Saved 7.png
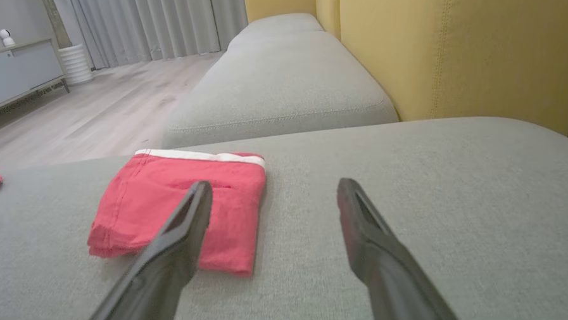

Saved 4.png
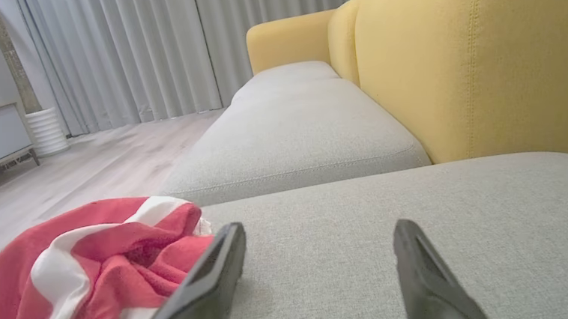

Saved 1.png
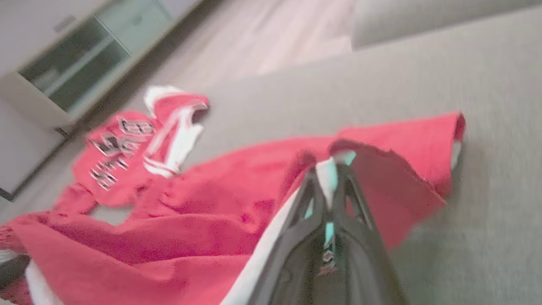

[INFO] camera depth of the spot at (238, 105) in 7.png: 29.3 in
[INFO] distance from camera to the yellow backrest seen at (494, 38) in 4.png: 22.3 in
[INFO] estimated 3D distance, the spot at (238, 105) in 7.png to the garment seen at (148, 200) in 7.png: 19.2 in
